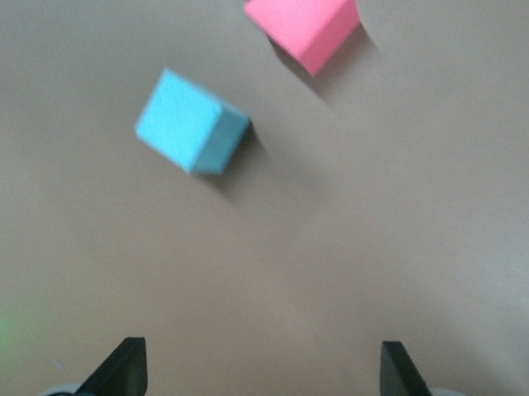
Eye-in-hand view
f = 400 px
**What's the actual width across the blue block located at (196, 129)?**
8.5 cm

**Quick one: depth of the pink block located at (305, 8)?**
29.2 cm

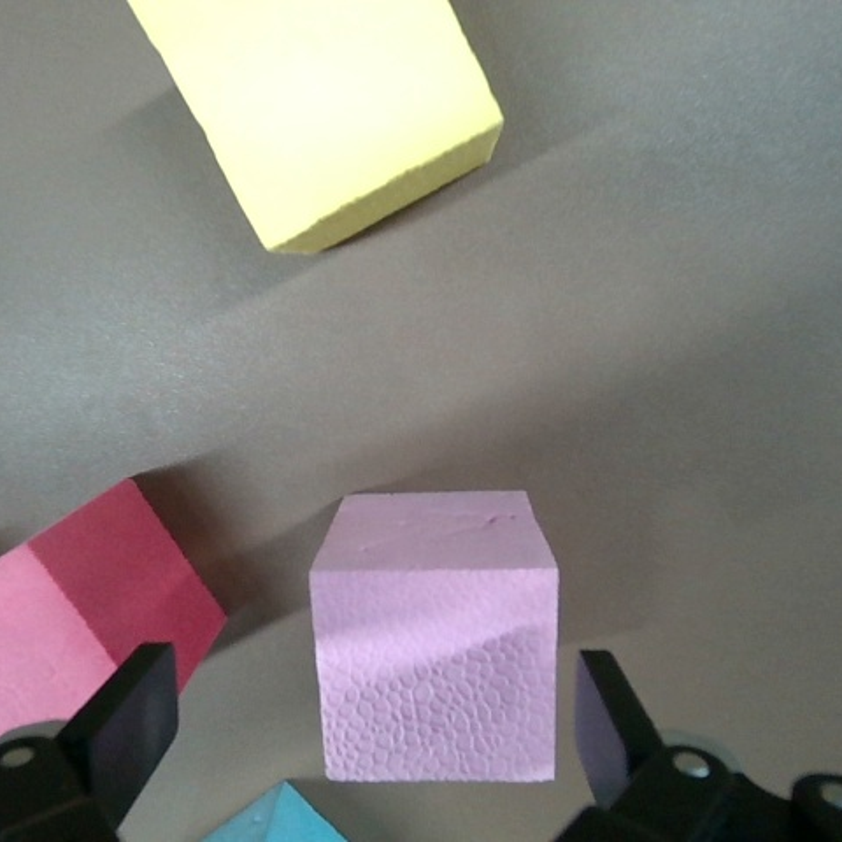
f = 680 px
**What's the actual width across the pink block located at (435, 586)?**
5.9 cm

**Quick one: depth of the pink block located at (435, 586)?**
16.5 cm

